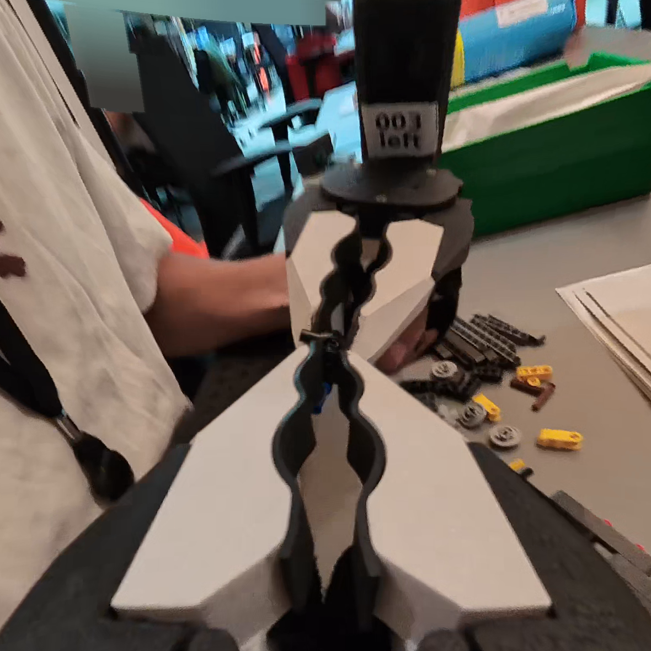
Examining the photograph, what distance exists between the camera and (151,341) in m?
0.34

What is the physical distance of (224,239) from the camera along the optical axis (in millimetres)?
1468

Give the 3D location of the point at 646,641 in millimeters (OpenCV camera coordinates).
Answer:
(43, 43, 52)

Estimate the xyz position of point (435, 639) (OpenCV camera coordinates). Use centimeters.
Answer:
(1.5, 4.2, 5.2)

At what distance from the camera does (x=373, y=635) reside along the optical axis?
0.612 feet

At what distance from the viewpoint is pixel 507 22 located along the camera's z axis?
1.09 m

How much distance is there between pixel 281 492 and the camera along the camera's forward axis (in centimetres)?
7.8

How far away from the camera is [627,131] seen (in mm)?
450

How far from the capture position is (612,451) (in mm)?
246

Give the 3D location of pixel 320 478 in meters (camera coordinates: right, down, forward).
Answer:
(-0.003, 0.108, 0.293)

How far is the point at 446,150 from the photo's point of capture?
461 millimetres

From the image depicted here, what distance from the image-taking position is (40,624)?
0.185 ft
